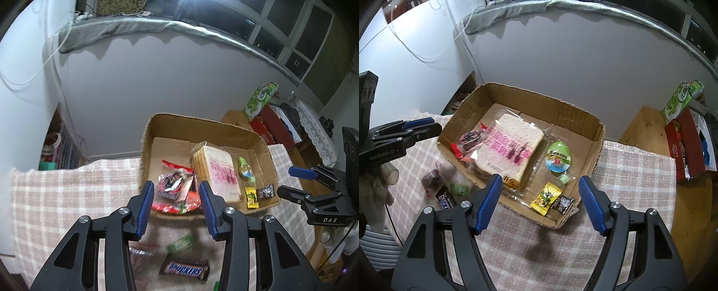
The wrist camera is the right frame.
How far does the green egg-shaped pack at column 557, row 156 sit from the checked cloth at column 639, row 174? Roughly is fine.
Roughly 16 cm.
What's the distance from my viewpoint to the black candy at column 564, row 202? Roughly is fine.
Roughly 17 cm.
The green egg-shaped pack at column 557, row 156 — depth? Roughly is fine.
Roughly 21 cm.
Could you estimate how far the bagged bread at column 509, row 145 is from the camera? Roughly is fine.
Roughly 20 cm.
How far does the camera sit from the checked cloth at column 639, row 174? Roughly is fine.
Roughly 20 cm.
